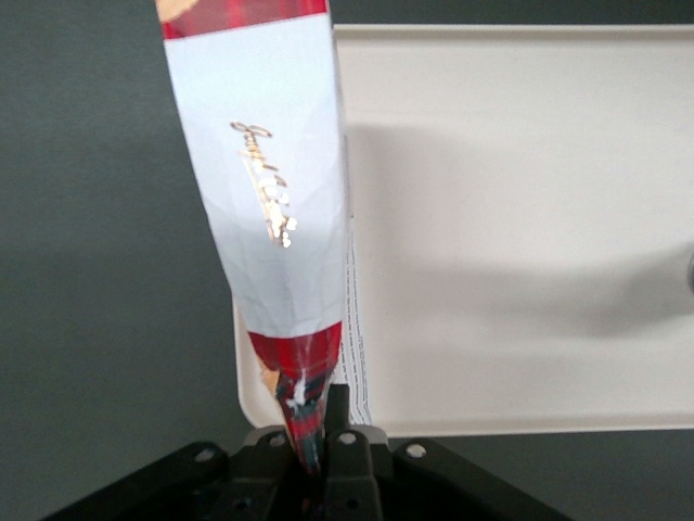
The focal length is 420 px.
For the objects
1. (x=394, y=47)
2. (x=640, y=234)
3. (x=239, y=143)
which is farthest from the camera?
(x=640, y=234)

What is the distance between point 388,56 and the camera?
261 millimetres

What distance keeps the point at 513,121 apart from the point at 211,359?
10.18 inches

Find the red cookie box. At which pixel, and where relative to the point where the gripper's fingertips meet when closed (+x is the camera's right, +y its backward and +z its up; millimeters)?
(277, 206), offset (-4, 69, 66)

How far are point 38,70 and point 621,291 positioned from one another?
408 mm

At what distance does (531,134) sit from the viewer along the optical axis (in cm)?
27.3

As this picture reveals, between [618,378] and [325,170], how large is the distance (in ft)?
1.006

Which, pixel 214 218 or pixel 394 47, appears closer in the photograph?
pixel 214 218

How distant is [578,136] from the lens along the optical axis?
274 mm

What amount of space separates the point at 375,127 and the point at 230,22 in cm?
18.7

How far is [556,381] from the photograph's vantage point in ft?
0.993

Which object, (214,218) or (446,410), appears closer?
(214,218)

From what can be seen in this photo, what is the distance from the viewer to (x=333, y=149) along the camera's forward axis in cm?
9.6

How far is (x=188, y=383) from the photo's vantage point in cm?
29.7

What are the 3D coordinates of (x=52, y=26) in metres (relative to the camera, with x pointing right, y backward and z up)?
(-0.180, -0.253, 0.145)

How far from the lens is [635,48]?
266 millimetres

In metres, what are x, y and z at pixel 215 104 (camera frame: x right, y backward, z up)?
(-0.030, -0.093, 0.036)

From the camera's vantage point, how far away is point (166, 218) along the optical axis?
27.6 cm
